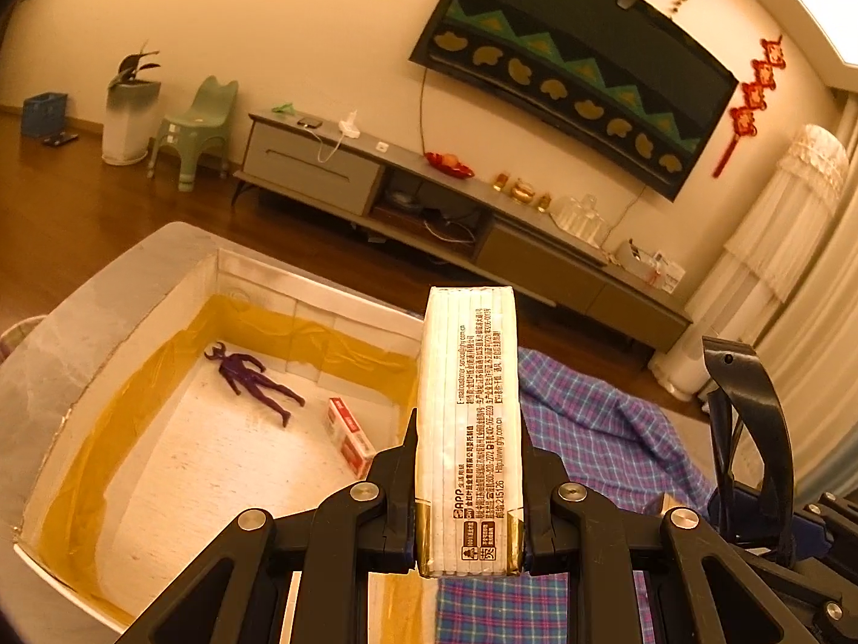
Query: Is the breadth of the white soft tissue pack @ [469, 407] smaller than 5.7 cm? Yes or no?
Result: Yes.
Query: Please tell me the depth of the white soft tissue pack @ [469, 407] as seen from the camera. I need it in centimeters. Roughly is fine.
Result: 9 cm, roughly.
